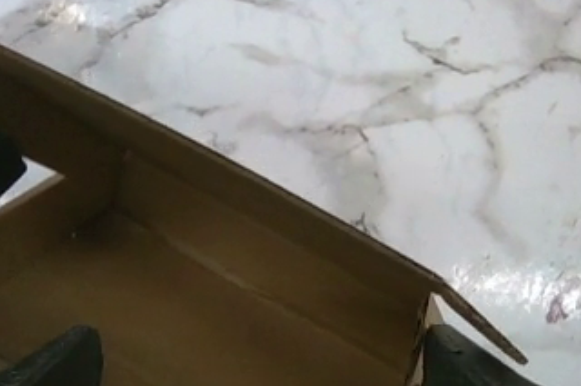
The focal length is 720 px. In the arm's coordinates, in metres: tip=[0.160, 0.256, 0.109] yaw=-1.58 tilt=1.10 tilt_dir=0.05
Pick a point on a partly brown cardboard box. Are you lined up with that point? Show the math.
Partly brown cardboard box: pixel (260, 325)
Spot straight below the gripper: (295, 367)
Gap right in the picture ≈ -0.011 m
Gap up in the picture ≈ 0.014 m
Picture right, in the arm's axes = (cos(yaw), sin(yaw)) = (cos(-1.58), sin(-1.58)) = (-0.009, -1.000)
Picture up, in the arm's axes = (-sin(yaw), cos(yaw)) = (1.000, -0.009)
Move = gap right · picture right + gap up · picture up = -0.011 · (-0.009, -1.000) + 0.014 · (1.000, -0.009) = (0.014, 0.011) m
Goal = tip + move = (0.160, 0.256) + (0.014, 0.011) = (0.174, 0.267) m
Distance to move = √(0.014² + 0.011²) = 0.018 m
Lined up (within 0.02 m)? 0.018 < 0.02, so yes
